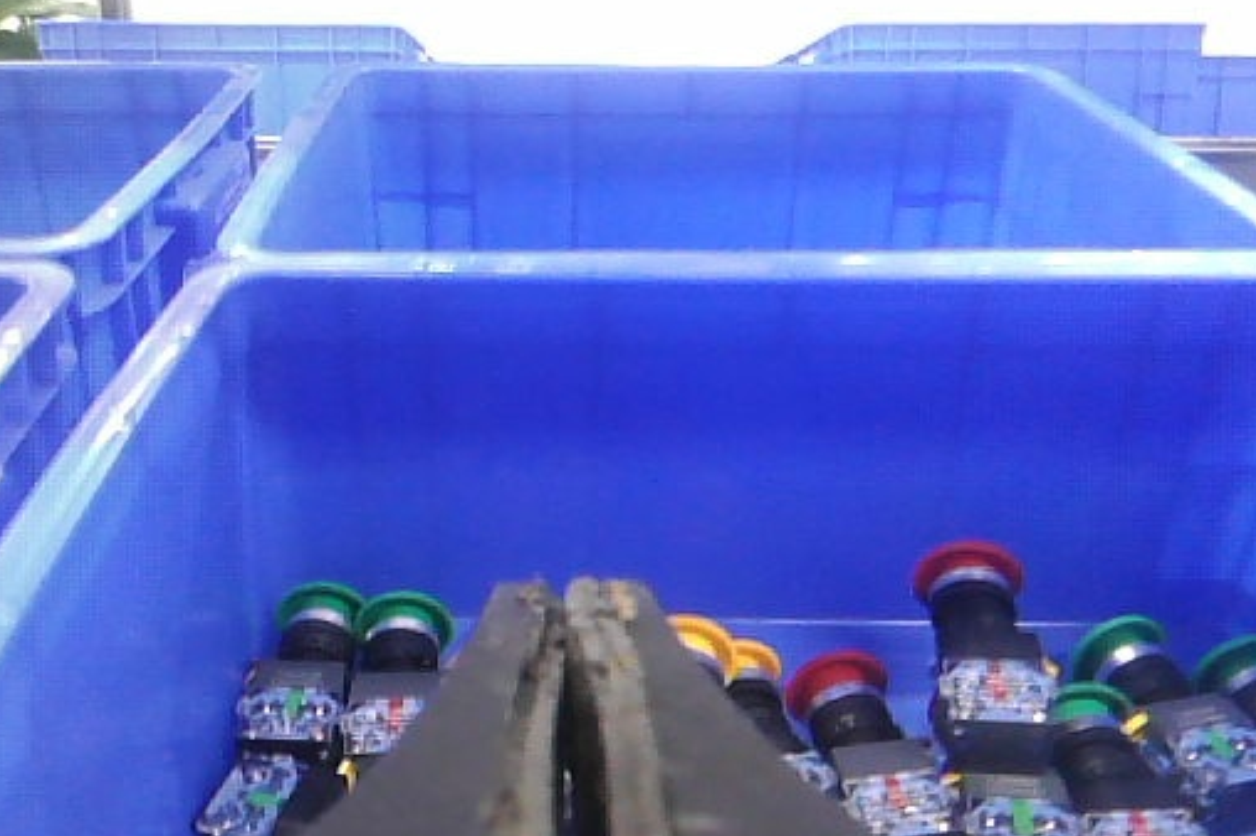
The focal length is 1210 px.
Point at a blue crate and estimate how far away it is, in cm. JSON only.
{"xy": [419, 159], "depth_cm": 74.1}
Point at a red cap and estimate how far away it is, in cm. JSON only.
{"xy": [841, 666], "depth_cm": 44.9}
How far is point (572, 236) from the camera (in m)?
0.764
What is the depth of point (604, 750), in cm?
8.7
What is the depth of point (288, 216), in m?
0.529
